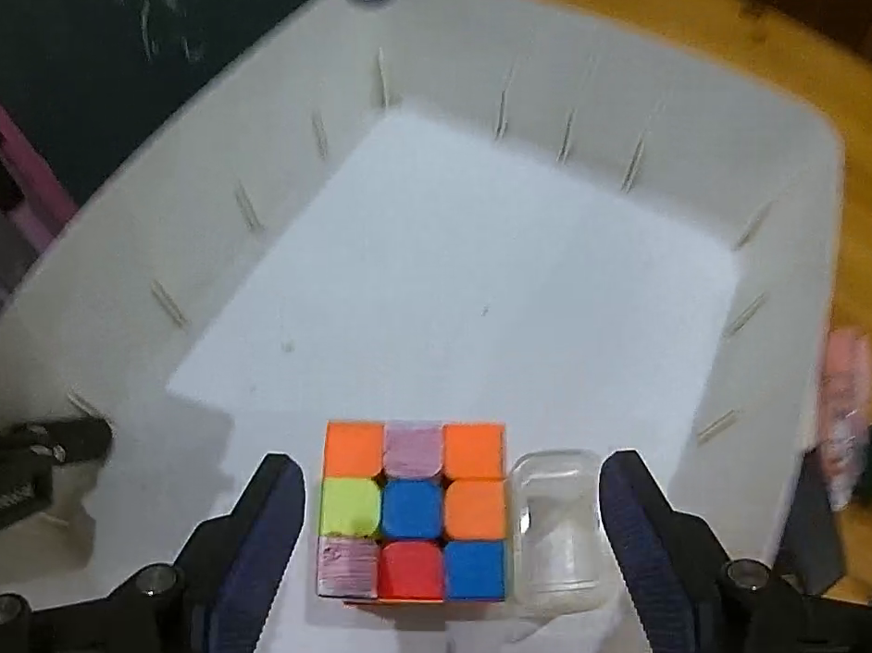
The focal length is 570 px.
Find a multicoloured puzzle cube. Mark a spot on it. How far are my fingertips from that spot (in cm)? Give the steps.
Where the fingertips would meet: at (459, 472), depth ≈ 12.9 cm
Multicoloured puzzle cube: at (414, 511), depth ≈ 15.7 cm
Forward = object depth - fingertip depth = 15.7 - 12.9 = 2.8 cm
Right of the fingertips ≈ -1.3 cm
Down from the fingertips ≈ 2.0 cm
Straight-line distance = √(forward² + right² + down²) = √(2.8² + (-1.3)² + 2.0²) = 3.7 cm
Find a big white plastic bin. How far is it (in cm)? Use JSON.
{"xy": [150, 254], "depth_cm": 20.7}
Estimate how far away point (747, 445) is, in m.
0.163
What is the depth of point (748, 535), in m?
0.130
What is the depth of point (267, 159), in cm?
24.6
